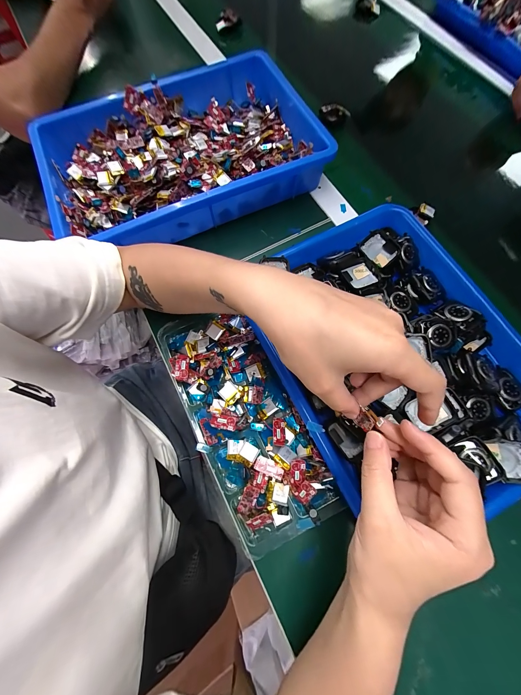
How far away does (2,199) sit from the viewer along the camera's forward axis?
65.7cm

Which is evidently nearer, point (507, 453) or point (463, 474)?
point (463, 474)

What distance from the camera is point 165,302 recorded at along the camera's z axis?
0.248 meters

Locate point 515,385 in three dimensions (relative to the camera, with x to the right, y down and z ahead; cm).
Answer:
(26.5, 4.0, 26.2)

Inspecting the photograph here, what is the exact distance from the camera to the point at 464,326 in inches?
10.49

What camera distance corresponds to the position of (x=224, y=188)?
0.302m

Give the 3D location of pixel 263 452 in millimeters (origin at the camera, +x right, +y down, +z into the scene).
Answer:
(3, 111, 264)

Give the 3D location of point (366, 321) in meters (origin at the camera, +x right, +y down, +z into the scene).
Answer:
(0.060, -0.015, 0.143)

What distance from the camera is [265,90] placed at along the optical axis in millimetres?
383

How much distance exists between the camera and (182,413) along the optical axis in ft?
1.539

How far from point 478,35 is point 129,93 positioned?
0.653 meters

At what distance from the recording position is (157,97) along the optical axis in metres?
0.383

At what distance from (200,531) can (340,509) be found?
0.202m

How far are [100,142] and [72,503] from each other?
50.8cm

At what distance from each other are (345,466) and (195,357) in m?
0.194

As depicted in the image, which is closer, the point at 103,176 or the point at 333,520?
the point at 333,520

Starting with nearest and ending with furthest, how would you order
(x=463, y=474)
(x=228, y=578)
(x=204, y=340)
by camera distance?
(x=463, y=474), (x=204, y=340), (x=228, y=578)

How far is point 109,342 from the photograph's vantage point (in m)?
0.696

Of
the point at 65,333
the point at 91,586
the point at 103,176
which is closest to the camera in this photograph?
the point at 91,586

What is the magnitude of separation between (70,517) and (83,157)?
0.509 m

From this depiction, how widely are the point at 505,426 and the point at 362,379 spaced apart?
17.4 centimetres

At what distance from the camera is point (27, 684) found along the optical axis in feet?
0.446

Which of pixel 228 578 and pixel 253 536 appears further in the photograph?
pixel 228 578
